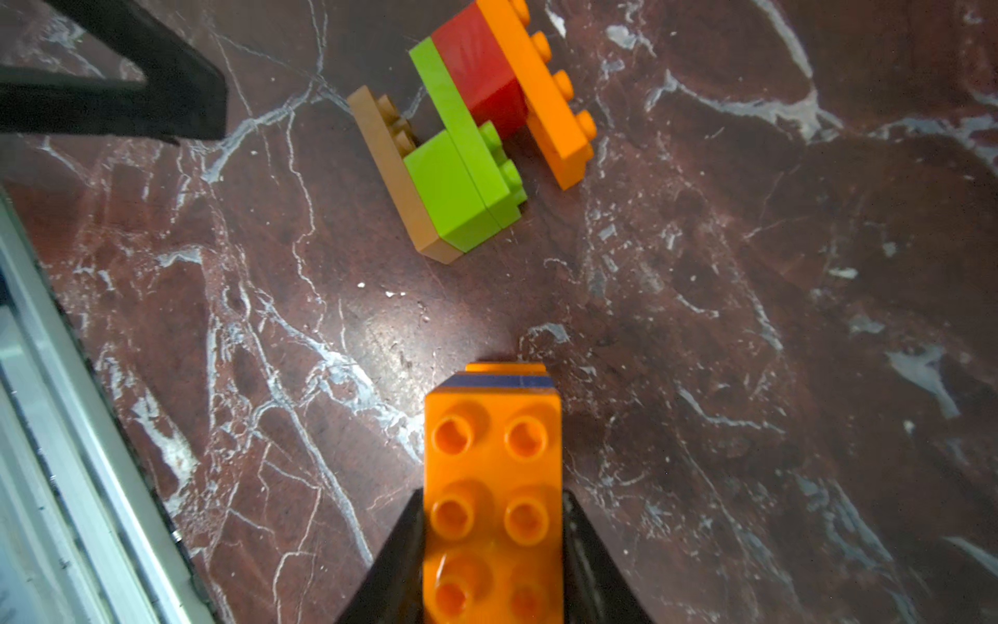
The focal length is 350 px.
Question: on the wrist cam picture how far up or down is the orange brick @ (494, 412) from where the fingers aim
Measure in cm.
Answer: 3.2 centimetres up.

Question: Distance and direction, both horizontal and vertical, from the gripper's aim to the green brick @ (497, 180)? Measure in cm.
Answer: 0.1 centimetres to the right, 7.0 centimetres up.

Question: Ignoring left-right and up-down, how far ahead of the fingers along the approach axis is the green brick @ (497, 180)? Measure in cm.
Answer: 6.3 centimetres.

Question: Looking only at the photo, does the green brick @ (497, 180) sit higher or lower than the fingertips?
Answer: Higher.

